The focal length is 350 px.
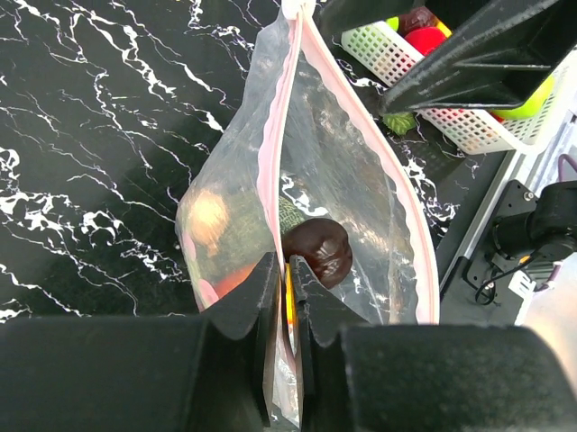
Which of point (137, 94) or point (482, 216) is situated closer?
point (137, 94)

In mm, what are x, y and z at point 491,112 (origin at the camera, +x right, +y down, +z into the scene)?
(309, -163, 533)

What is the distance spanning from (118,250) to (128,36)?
0.283 m

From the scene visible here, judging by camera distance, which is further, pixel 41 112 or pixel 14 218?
pixel 41 112

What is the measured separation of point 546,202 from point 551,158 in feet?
0.755

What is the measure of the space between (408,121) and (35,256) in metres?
0.519

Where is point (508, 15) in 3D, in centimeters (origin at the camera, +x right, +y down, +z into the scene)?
(8.7, -8.1, 13.9)

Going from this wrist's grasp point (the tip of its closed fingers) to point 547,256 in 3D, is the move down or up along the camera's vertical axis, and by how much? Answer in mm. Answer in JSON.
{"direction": "down", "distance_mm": 28}

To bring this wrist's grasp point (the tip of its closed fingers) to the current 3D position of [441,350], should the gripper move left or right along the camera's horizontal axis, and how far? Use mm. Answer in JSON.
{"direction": "right", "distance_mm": 16}

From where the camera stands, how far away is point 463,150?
558mm

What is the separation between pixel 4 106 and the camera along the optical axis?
15.78 inches

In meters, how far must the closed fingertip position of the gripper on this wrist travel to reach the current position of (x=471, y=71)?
0.125

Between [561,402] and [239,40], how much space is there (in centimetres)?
55.0

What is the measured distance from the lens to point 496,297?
512mm

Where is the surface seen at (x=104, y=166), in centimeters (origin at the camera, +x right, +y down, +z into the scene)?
(-22.1, -6.3, 41.5)

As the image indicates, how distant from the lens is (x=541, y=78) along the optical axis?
0.550 ft

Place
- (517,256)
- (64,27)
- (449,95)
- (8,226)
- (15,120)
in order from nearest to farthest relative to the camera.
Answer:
1. (449,95)
2. (8,226)
3. (15,120)
4. (64,27)
5. (517,256)

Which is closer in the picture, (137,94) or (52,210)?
(52,210)

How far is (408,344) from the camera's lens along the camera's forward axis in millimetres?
34

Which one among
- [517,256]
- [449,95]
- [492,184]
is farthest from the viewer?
[492,184]

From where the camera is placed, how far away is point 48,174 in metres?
0.397

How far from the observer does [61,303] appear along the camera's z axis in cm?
37.4

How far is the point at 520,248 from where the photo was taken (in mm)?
489

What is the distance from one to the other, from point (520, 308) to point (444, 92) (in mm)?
486

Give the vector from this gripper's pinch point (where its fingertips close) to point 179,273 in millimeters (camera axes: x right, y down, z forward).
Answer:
(-127, 44, 262)

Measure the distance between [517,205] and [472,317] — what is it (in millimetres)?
196

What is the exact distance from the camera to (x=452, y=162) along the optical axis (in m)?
0.551
